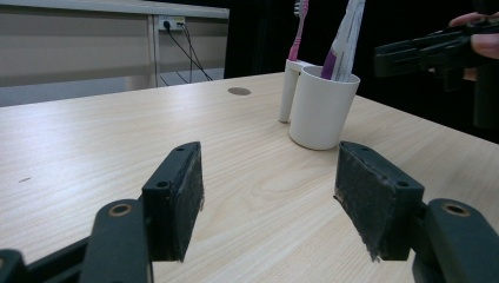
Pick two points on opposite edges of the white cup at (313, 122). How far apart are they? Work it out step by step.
Real size ≈ 9.3 cm
Edges: (305, 147), (329, 80)
Apparent size = √((329 - 305)² + (147 - 80)²) = 71 px
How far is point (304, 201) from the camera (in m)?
0.25
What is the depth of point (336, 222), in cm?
23.4
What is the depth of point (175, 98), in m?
0.45
